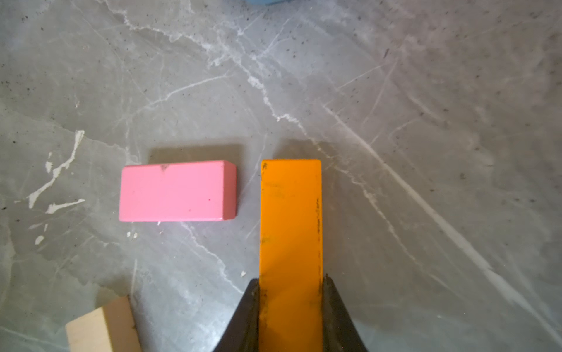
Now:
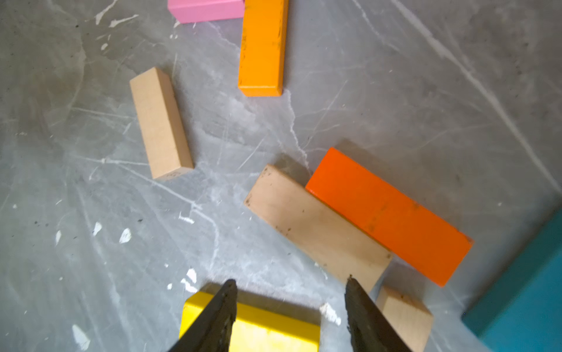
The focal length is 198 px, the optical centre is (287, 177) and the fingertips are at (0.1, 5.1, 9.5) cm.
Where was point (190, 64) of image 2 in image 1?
[156, 278]
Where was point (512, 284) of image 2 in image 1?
out of view
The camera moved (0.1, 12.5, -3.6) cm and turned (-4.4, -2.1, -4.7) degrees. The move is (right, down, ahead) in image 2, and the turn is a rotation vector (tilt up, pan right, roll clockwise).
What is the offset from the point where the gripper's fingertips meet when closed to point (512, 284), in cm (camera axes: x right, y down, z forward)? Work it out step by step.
Match in image 1: out of view, so can't triangulate
Depth ≈ 10.6 cm
Right of the camera ≈ 12.1 cm
Down from the camera ≈ 5.4 cm
From the fingertips = (right, down, depth) - fingertips = (12.1, 5.4, 10.6) - (0.1, 5.1, 9.5) = (12.0, 0.3, 1.1) cm
Is that point where the fingertips would close? no
